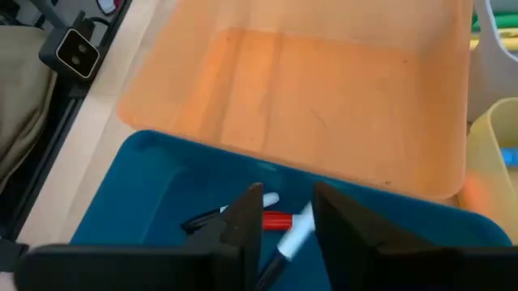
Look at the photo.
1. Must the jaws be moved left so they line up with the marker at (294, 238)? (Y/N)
N.
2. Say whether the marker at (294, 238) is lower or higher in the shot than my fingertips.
Lower.
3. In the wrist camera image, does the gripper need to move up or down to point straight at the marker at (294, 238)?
Down.
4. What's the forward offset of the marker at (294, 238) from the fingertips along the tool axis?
7.7 cm.
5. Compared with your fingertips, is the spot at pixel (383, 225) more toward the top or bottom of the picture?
Bottom.
